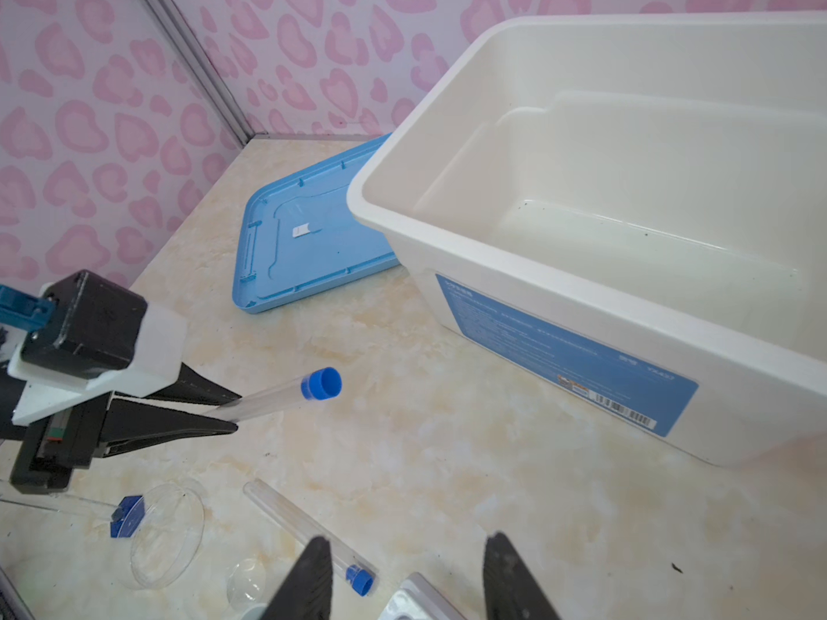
<question>Give the lateral move that would center the gripper on the tube seen at (354,569).
[A] right by 3.7 cm
[B] left by 3.7 cm</question>
<answer>[B]</answer>
<question>Along the viewing direction, how far away is the tube seen at (354,569)?
[A] 31.7 cm
[B] 13.1 cm
[C] 20.4 cm</question>
<answer>[A]</answer>
